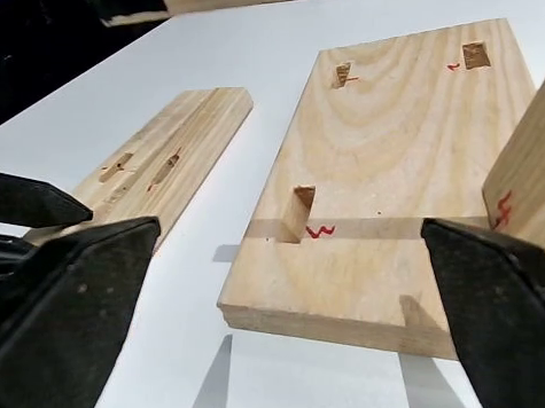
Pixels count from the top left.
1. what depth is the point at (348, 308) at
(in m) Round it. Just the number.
0.13
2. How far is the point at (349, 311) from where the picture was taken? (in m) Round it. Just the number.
0.12
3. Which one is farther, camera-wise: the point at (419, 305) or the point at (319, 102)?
point at (319, 102)
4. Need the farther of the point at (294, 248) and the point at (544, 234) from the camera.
point at (294, 248)
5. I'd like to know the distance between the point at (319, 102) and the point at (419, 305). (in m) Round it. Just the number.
0.16
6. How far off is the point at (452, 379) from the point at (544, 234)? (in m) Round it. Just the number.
0.06
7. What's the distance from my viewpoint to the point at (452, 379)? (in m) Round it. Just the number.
0.12
